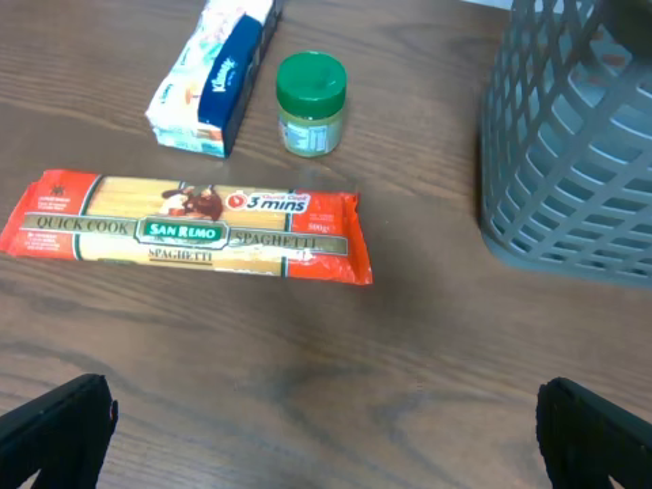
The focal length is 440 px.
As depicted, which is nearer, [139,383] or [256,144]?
[139,383]

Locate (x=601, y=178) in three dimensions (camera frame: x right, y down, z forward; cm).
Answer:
(16.9, -4.1, 27.0)

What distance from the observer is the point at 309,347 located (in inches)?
14.59

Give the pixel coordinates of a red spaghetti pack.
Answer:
(186, 227)

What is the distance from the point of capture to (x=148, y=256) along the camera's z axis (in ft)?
1.246

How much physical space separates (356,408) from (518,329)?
161 mm

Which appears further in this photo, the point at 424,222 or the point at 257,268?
the point at 424,222

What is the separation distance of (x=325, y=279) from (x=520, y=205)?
0.169m

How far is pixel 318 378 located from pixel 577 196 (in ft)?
0.777

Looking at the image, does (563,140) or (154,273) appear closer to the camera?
(563,140)

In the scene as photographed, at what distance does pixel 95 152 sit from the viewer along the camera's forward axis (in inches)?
17.78

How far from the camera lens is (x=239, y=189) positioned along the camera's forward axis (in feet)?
1.340

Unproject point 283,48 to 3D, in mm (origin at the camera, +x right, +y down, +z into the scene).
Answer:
(-53, -243, 545)

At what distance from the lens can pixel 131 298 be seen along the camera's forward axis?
381 mm

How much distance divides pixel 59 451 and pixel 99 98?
499 mm

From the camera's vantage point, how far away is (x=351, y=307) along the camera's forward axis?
390 mm

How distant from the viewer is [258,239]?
381 millimetres

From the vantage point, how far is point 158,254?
1.243 ft
